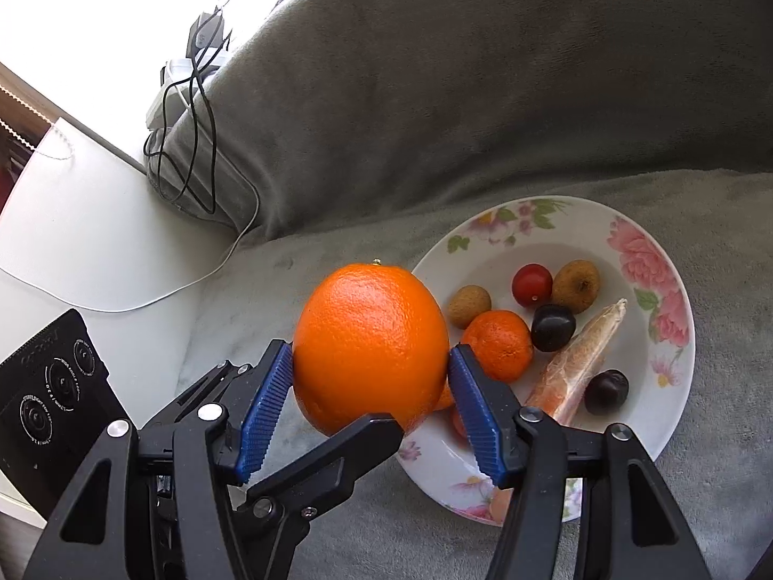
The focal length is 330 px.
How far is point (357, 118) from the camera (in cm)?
23.2
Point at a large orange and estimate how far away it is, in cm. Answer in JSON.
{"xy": [371, 343], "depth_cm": 10.4}
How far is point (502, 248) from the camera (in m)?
0.189
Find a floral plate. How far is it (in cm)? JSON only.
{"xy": [546, 230], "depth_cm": 17.0}
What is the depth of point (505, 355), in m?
0.144
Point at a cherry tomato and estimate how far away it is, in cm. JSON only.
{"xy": [531, 283], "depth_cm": 16.4}
